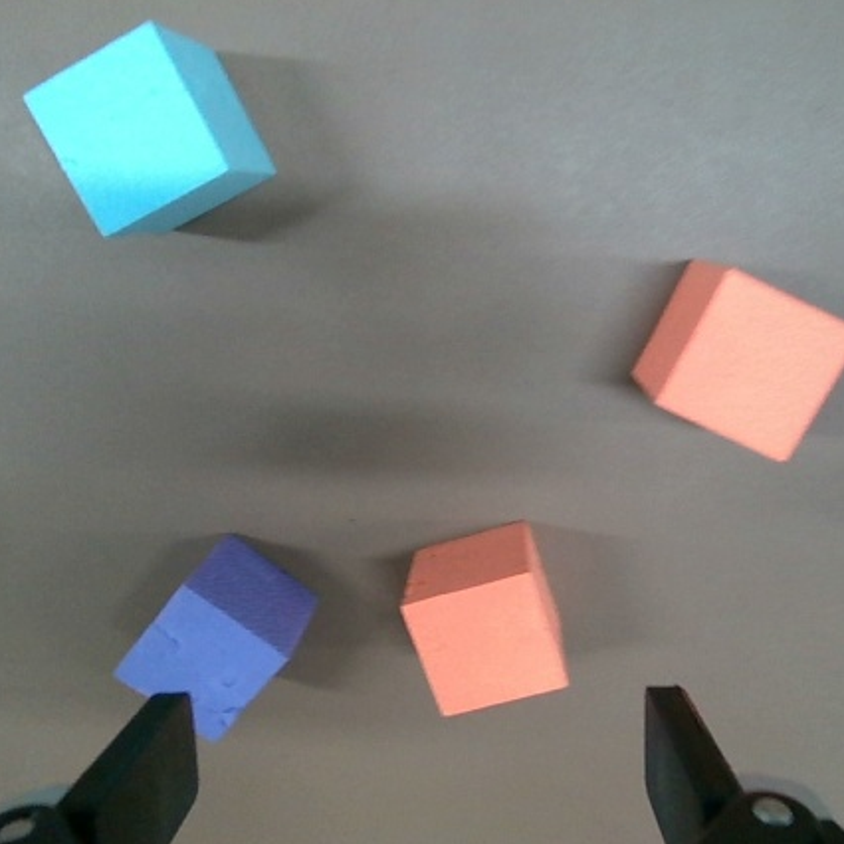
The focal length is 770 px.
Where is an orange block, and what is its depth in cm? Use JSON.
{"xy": [741, 357], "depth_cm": 29.7}
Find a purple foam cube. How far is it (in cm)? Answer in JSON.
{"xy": [232, 625], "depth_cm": 34.6}
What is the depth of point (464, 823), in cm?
43.9
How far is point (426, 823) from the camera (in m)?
0.440
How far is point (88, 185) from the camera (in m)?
0.294
